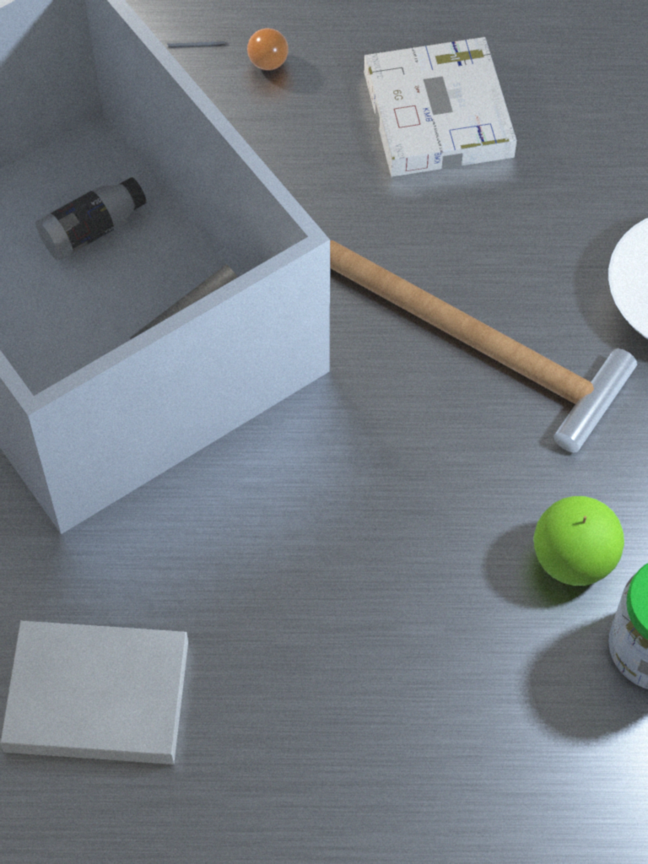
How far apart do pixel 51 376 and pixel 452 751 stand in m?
0.525

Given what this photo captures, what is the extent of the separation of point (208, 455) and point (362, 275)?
0.779 ft

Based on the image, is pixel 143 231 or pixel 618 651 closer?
pixel 618 651

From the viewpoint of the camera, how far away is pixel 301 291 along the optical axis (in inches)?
65.14

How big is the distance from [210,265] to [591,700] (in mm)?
570

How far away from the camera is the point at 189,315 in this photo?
157.9cm

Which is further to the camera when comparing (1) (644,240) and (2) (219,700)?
(1) (644,240)

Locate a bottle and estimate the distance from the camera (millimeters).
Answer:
(89,217), 1842 millimeters

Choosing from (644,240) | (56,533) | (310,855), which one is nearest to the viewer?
(310,855)

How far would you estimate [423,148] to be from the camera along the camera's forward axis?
1900 millimetres

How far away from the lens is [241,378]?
1710 mm

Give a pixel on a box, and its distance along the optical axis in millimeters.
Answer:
(95, 692), 1624 millimeters

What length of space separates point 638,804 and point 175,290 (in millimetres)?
661

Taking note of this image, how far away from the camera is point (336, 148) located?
1.937m

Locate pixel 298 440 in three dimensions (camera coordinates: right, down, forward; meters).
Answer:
(-0.024, 0.008, 1.772)

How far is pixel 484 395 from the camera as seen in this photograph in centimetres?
179.5

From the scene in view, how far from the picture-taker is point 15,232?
188.3cm

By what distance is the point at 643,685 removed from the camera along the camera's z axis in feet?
5.388

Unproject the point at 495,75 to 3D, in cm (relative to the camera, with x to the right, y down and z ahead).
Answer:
(17.7, -36.7, 194.6)
